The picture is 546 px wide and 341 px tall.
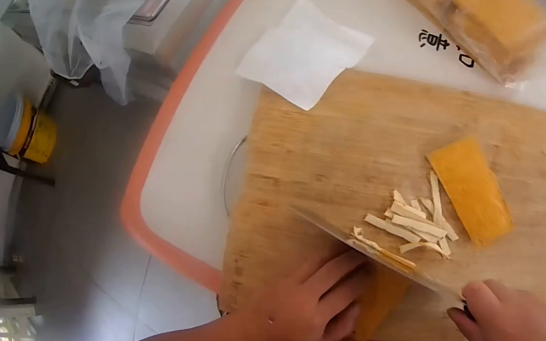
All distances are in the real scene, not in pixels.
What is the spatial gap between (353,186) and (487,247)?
183mm

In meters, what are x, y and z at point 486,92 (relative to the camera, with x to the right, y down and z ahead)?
(0.292, -0.110, 0.329)

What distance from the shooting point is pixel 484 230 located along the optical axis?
0.914 feet

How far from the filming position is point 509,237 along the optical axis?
0.28 meters

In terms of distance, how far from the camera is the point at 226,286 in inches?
13.69

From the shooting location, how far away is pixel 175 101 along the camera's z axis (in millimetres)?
449

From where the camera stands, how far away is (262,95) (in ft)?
1.26

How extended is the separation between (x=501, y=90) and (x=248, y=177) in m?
0.38

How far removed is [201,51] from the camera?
1.535 ft

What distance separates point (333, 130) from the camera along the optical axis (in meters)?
0.36

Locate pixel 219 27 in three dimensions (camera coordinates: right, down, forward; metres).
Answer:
(-0.107, -0.237, 0.472)

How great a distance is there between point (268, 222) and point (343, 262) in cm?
10.4

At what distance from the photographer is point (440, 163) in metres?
0.31

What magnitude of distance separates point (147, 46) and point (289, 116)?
0.27 meters

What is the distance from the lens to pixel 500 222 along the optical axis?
274mm

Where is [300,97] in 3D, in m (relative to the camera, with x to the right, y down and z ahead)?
(0.033, -0.092, 0.372)
